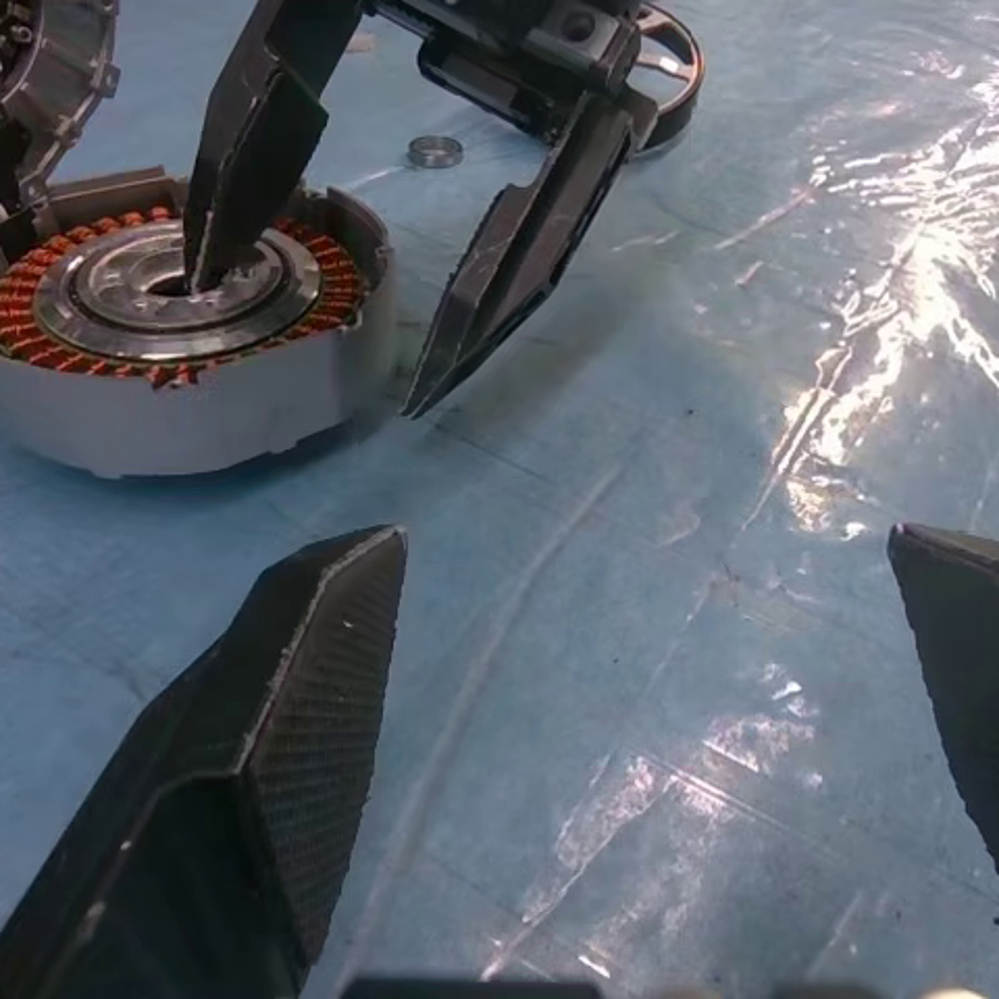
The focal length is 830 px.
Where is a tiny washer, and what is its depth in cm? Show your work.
Pixel: (440, 148)
Edges: (406, 151), (463, 151)
Size in the image = 463 - 406 = 57 px
True size ≈ 2.0 cm
Depth = focal length × true size / size in the image = 830 × 2.0 / 57 = 29.1 cm
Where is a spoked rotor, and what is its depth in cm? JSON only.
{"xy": [675, 59], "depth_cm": 32.7}
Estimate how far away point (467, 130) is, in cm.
32.0
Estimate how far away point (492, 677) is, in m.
0.152
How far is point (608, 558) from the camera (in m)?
0.175
